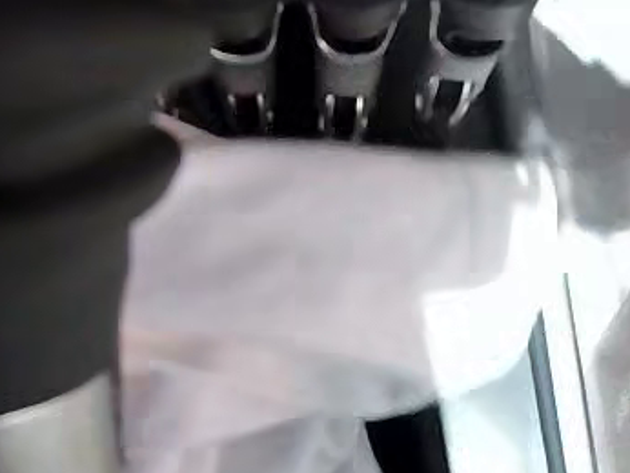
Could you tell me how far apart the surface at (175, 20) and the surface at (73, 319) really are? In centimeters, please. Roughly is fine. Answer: About 3 centimeters
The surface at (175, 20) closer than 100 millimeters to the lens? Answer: Yes
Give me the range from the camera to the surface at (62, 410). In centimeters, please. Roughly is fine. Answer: About 7 centimeters
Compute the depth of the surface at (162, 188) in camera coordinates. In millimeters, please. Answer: About 64 millimeters
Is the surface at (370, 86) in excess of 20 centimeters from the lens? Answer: No
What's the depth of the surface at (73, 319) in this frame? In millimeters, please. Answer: About 63 millimeters
